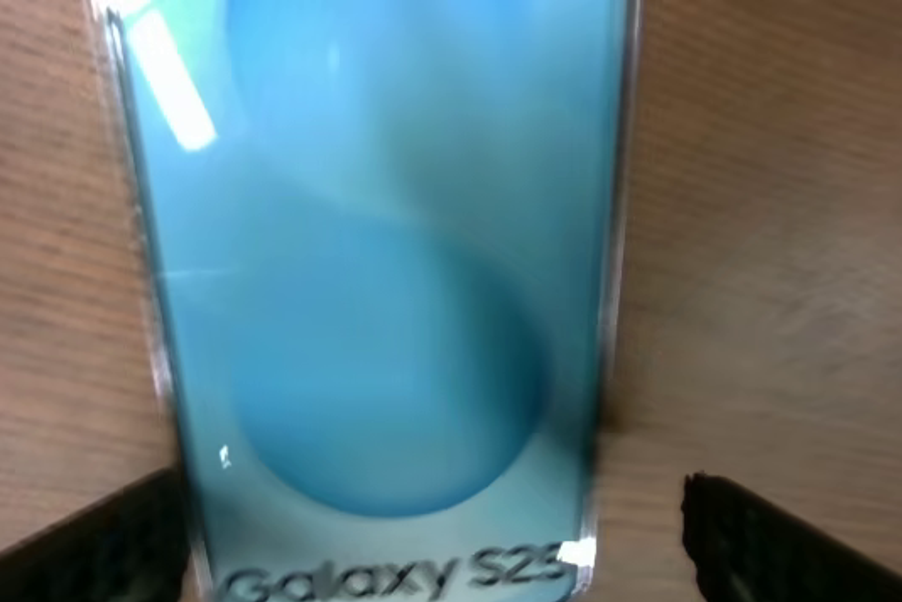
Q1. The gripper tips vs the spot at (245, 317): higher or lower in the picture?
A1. lower

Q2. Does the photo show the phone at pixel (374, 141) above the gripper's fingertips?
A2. yes

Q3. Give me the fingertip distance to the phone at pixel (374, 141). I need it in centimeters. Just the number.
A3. 6.1

